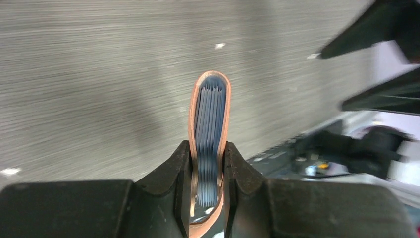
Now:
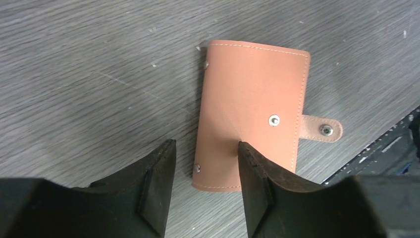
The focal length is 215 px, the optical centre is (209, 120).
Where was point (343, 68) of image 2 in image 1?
[255, 99]
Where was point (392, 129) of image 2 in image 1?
[280, 145]
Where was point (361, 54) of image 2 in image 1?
[267, 94]
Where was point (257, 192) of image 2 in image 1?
on the gripper
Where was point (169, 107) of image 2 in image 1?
[147, 94]
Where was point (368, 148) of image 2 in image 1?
[262, 153]
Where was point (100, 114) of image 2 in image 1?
[107, 87]
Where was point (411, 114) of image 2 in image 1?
[293, 139]
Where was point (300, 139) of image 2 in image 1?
hidden
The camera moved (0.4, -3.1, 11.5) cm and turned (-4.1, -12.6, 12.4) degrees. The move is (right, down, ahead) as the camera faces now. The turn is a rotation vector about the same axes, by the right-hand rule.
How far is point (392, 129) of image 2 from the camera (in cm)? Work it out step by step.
Same point in image 1: (280, 145)
Lens distortion: small
Corrected for the turn = (280, 145) rotated by (4.1, 12.6, -12.4) degrees = (339, 109)
Disparity in x = 339 - 392 = -53 px
Pixels from centre = 339 - 209 = 130 px
Depth = (focal length · move right - pixels from centre · move ahead) / disparity = (215 · 0.4 - 130 · 11.5) / (-53) = (86 - 1495) / (-53) = -1409 / (-53) = 26.6 cm
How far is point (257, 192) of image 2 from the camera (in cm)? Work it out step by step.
Same point in image 1: it moves with the camera, so can't triangulate
Depth ≈ 8.6 cm
